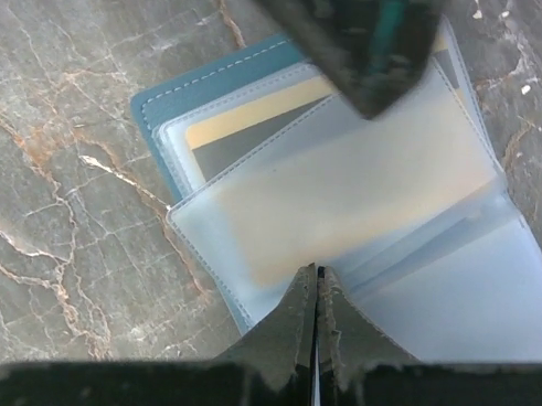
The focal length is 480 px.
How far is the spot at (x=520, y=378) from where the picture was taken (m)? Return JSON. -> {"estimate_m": 0.031}
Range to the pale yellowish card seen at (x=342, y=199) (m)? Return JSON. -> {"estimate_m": 0.156}
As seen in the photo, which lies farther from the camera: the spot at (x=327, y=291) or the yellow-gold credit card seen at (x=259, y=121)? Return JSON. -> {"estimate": "yellow-gold credit card seen at (x=259, y=121)"}
